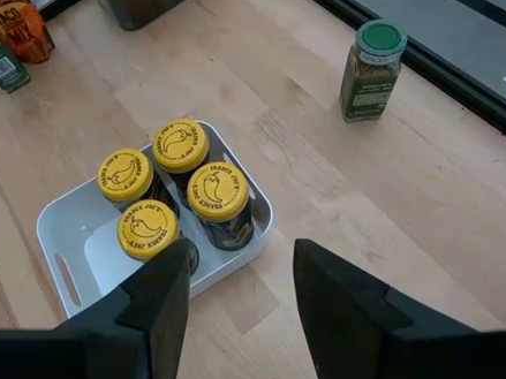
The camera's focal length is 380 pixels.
* **the yellow-jar tray at (83,267) axial distance ahead of gripper:** 246 millimeters.
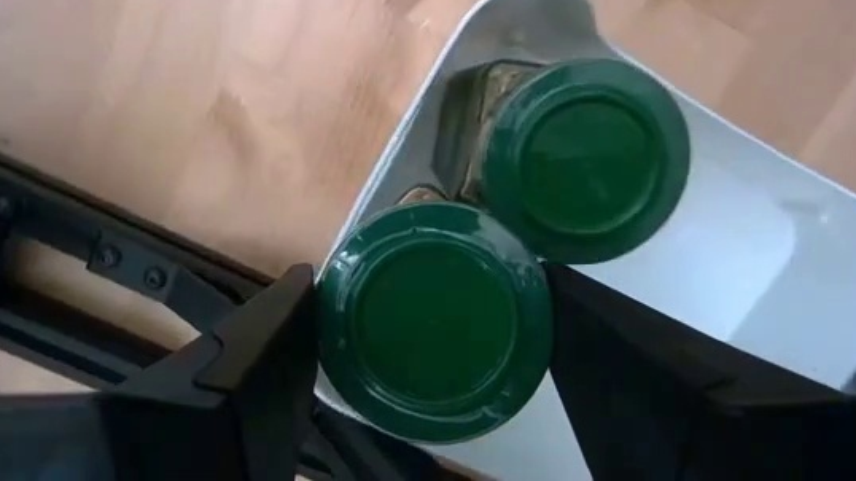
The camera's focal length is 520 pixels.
* **the white tray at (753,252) axial distance ahead of gripper:** 113 millimeters.
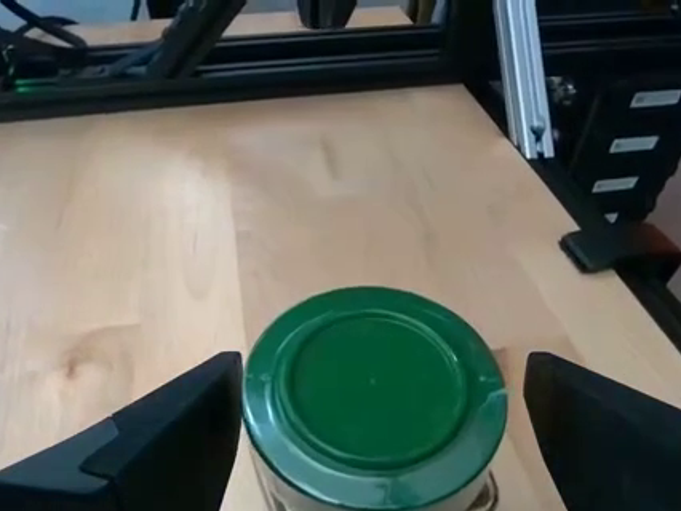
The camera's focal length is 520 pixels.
* **the frame rails at (525,72) axial distance ahead of gripper:** 267 millimeters.
